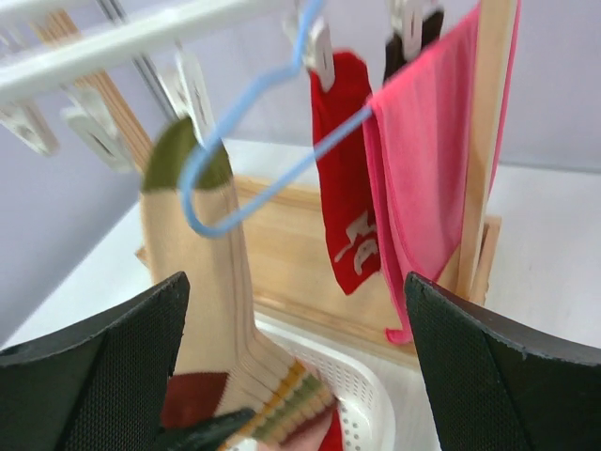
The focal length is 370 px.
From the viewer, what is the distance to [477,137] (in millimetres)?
286

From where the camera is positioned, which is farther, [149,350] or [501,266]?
[501,266]

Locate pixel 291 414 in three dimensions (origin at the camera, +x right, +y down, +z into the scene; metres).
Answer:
(-0.006, 0.162, 0.314)

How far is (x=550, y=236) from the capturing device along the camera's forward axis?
1.767ft

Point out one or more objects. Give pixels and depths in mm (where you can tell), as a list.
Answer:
- light-blue wire hanger (233, 112)
- large pink cloth (432, 160): 276 mm
- olive-toed sock (189, 282)

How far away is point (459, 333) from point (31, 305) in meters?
0.920

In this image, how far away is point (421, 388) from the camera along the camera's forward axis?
451mm

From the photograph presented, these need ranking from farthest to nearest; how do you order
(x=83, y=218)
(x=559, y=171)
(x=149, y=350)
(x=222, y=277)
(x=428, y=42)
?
(x=83, y=218) > (x=559, y=171) > (x=428, y=42) > (x=222, y=277) > (x=149, y=350)

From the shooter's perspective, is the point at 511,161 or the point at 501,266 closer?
the point at 501,266

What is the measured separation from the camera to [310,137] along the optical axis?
84.1 centimetres

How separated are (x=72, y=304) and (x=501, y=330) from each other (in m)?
0.799

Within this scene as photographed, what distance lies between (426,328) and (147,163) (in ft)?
0.591

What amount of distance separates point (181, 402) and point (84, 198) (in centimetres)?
75.4

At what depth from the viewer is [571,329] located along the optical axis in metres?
0.450

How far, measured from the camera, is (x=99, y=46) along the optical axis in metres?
0.192

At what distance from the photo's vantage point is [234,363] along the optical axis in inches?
9.71

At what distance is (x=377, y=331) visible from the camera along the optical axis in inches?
18.13

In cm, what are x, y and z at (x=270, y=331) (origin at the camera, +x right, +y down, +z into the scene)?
(-3.5, 13.1, 46.0)
